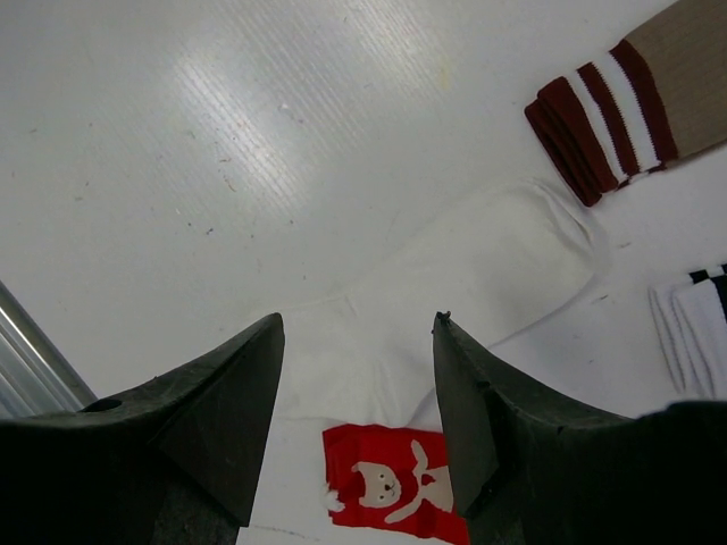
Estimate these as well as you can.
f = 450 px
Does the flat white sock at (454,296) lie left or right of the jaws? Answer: Right.
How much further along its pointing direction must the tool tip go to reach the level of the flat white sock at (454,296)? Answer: 9.8 centimetres.
